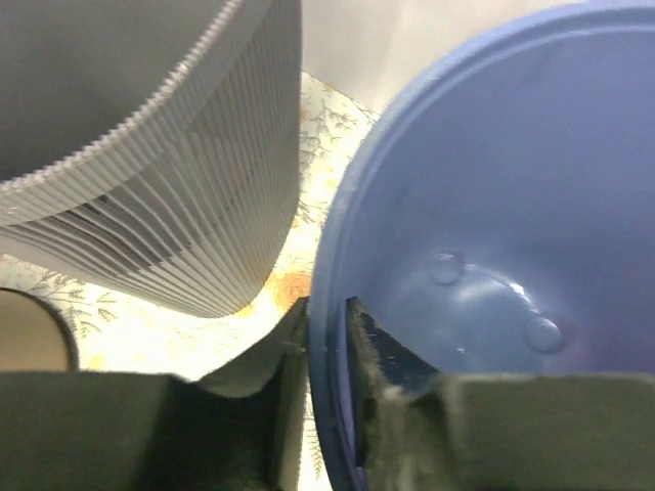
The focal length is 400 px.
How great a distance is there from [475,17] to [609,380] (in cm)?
35.4

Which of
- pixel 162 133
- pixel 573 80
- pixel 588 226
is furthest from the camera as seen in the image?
pixel 588 226

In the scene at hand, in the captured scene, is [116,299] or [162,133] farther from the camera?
[116,299]

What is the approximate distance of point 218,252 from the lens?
250 millimetres

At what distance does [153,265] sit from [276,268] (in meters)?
0.210

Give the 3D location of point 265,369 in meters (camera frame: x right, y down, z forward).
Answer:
(-0.013, 0.024, 0.080)

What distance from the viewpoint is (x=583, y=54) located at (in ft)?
0.531

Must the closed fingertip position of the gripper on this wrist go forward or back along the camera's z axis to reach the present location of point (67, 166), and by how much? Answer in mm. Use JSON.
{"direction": "back", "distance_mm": 35}

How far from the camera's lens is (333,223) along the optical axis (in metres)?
0.143

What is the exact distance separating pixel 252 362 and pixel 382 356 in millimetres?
28

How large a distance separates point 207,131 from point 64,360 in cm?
32.1

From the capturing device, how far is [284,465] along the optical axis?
6.7 cm

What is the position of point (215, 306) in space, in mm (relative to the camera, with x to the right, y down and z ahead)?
(-102, 49, 352)

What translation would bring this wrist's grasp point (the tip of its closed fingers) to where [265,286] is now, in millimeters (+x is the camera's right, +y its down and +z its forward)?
(-67, 19, 262)

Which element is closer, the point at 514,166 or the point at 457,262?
the point at 514,166

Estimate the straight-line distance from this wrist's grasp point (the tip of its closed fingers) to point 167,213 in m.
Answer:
0.083

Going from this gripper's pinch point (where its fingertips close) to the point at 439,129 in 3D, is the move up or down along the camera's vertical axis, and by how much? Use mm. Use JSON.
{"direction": "up", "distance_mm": 70}

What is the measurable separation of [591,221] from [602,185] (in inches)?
0.83

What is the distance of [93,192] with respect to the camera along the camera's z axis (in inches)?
5.06

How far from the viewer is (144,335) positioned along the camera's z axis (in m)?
0.394

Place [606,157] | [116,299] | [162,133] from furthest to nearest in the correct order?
1. [116,299]
2. [606,157]
3. [162,133]

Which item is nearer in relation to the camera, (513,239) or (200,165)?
(200,165)

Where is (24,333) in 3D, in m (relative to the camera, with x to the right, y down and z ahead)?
(-0.259, 0.071, 0.334)

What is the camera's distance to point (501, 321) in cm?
23.4

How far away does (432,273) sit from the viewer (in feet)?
0.777

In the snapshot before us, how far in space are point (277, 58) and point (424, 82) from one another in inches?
3.19

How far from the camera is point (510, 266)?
0.786 feet
